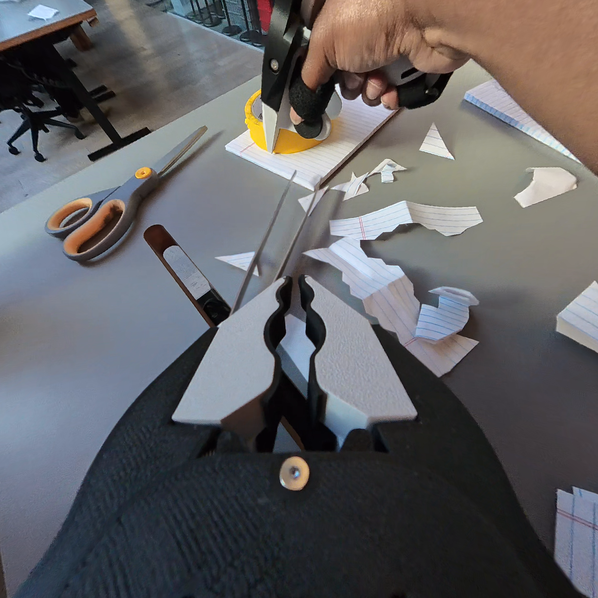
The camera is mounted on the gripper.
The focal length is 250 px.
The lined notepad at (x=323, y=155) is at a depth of 26 cm.
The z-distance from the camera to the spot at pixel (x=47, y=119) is 224 cm.
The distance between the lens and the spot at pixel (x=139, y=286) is 21 cm.
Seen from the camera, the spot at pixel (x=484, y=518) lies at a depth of 4 cm.
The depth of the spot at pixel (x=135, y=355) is 18 cm.
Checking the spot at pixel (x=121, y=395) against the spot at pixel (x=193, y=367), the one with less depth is the spot at pixel (x=193, y=367).
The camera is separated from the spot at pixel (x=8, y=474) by 16 cm.
